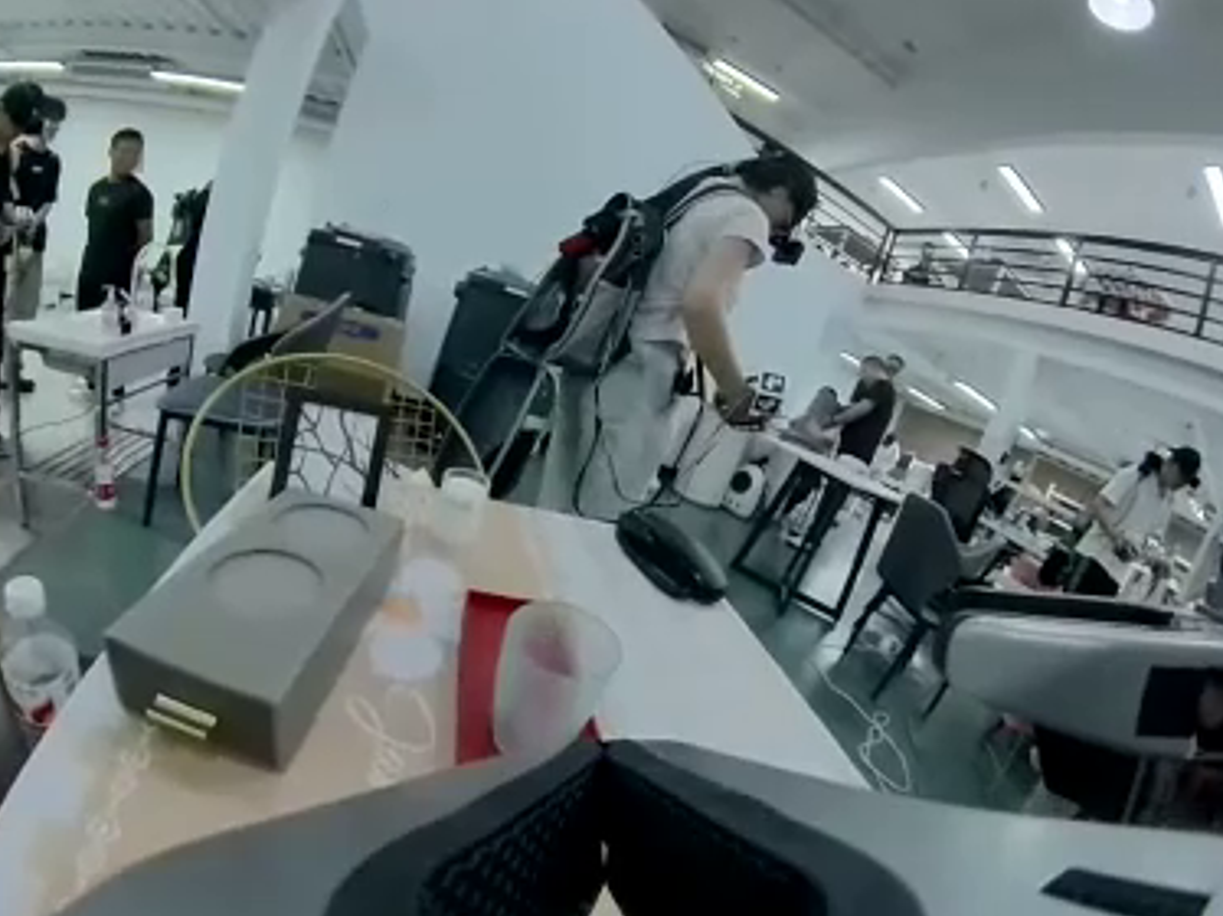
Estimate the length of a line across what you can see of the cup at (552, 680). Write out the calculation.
Physical size: about 6.6 cm
Endpoints: (497, 673), (604, 688)
Size in pixels = sqrt((604 - 497)^2 + (688 - 673)^2) = 108 px
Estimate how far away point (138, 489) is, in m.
1.398
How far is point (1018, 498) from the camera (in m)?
3.649
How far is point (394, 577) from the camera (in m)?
0.463
